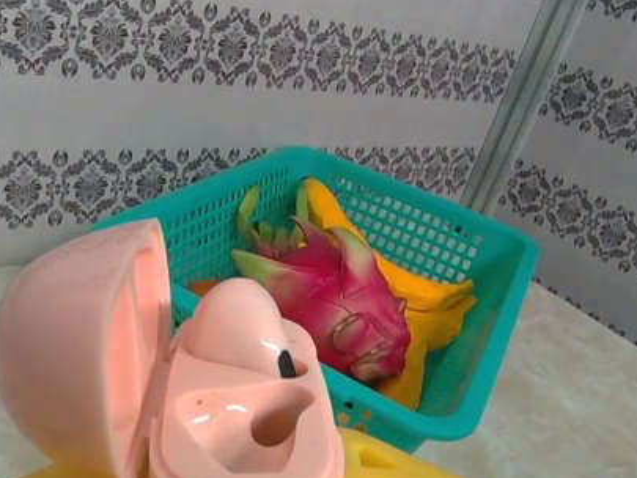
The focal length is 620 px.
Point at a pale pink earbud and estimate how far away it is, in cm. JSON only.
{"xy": [236, 326], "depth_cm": 8.3}
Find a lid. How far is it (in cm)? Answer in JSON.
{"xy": [82, 321], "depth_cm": 5.9}
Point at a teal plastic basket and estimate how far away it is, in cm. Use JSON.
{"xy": [439, 239], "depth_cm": 61.3}
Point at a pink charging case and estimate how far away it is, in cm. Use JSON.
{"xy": [99, 386], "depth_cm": 5.7}
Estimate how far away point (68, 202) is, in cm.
54.4
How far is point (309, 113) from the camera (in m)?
0.651
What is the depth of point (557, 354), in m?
0.611
